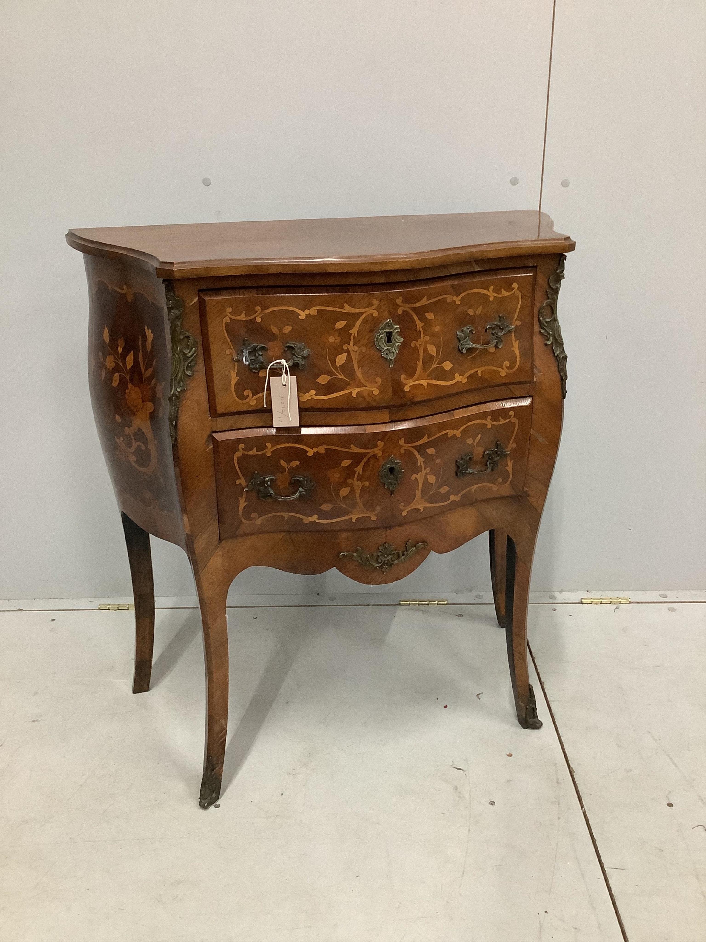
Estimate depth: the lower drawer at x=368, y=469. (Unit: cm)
175.0 centimeters from the camera.

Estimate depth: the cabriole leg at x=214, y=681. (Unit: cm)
189.2 centimeters from the camera.

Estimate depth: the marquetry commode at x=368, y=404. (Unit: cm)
171.8 centimeters from the camera.

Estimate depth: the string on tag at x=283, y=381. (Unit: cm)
168.9 centimeters from the camera.

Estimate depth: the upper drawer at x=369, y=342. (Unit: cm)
168.8 centimeters from the camera.

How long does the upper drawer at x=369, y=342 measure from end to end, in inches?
around 18.5 inches

